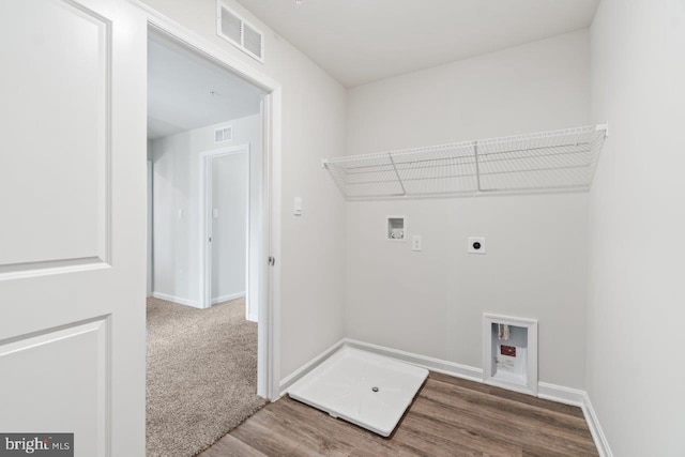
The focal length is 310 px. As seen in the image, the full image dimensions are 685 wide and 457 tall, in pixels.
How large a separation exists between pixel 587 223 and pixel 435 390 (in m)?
1.49

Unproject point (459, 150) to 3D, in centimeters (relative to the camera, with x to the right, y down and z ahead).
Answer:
(89, -59, 231)

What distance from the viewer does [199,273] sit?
411 cm

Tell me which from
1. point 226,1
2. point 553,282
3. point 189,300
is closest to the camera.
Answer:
point 226,1

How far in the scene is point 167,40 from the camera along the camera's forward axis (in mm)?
1406

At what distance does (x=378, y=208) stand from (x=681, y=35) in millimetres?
1935

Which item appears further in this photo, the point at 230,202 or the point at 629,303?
the point at 230,202

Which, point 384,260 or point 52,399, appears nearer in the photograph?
point 52,399

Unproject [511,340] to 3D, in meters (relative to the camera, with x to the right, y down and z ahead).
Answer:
(1.22, 0.81, 2.21)

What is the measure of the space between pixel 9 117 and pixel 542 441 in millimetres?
2656

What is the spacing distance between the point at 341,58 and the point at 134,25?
148cm

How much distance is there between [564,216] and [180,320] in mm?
3905

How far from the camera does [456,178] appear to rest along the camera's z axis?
7.68 feet

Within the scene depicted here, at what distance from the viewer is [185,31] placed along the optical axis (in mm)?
1452

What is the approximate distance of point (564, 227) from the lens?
2.00 metres

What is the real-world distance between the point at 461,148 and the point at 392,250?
0.98 metres

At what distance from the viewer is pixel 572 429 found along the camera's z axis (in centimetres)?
174

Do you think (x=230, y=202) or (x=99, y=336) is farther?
(x=230, y=202)

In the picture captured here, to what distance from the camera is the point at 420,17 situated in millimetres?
1860

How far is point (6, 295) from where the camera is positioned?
3.05 feet

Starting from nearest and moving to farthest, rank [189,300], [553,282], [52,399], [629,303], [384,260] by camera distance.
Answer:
1. [52,399]
2. [629,303]
3. [553,282]
4. [384,260]
5. [189,300]

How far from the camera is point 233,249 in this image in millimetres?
4633

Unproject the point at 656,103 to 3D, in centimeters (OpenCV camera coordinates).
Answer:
(112, -44, 108)
